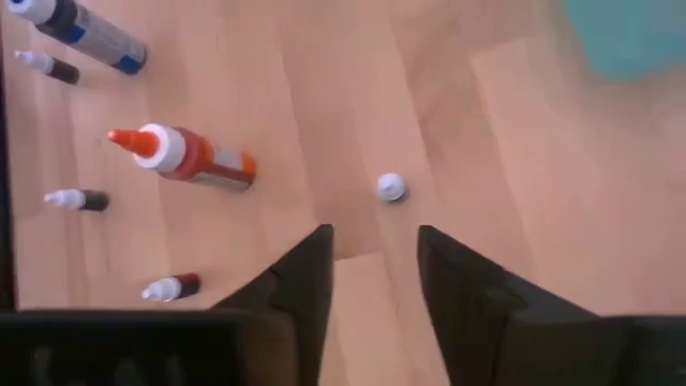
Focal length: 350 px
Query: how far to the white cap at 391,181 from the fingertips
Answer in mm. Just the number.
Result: 114
